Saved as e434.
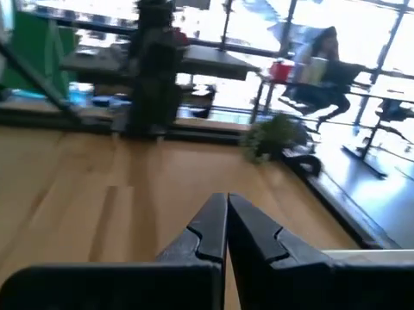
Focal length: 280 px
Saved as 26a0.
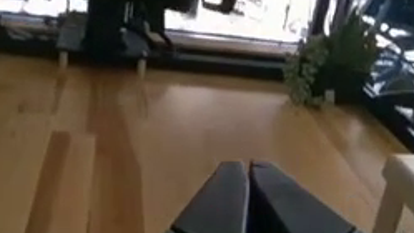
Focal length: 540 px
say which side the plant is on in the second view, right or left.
Right
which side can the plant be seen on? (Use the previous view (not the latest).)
Right
